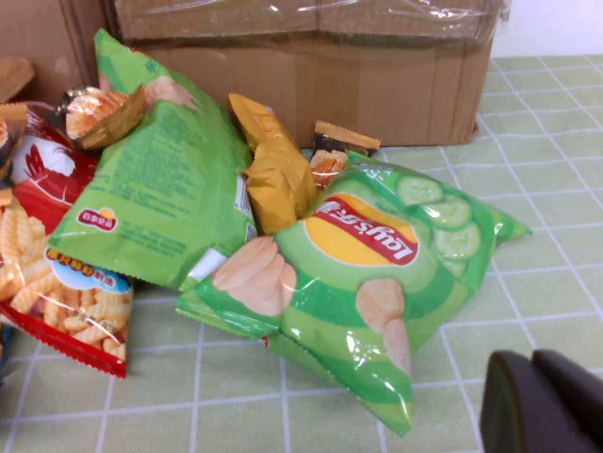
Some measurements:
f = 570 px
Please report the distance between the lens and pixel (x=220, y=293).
29.1 cm.
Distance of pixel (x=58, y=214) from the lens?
31.3 cm.
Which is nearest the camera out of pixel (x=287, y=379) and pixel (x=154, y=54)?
Pixel (x=287, y=379).
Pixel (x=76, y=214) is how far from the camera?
27.0 cm.
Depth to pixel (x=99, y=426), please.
29.7 cm.
